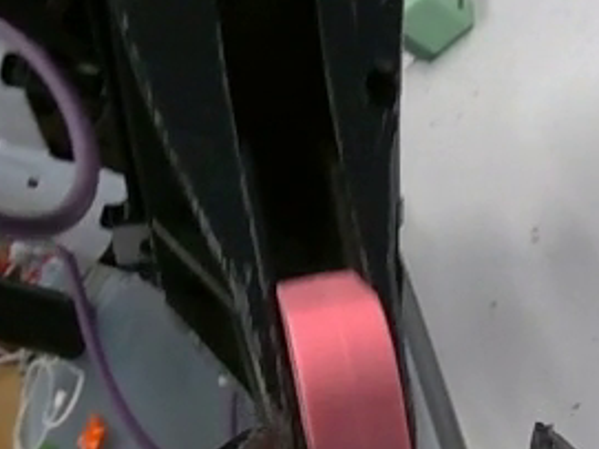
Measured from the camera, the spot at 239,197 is 18.7 centimeters away.
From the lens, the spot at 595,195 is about 39.7 centimeters away.
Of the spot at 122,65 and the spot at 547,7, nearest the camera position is the spot at 122,65.
